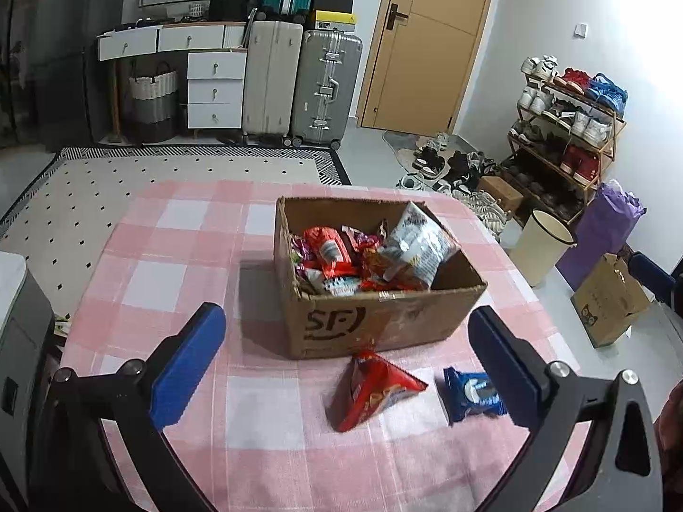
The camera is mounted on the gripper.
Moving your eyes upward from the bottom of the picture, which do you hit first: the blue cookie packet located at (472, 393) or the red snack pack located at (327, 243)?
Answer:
The blue cookie packet
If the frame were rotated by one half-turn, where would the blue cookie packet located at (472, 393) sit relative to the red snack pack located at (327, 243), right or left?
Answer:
Left
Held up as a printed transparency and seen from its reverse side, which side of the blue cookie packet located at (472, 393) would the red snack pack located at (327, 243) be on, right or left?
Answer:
Right
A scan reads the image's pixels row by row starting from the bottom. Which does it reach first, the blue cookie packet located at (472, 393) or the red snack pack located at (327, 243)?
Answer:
The blue cookie packet
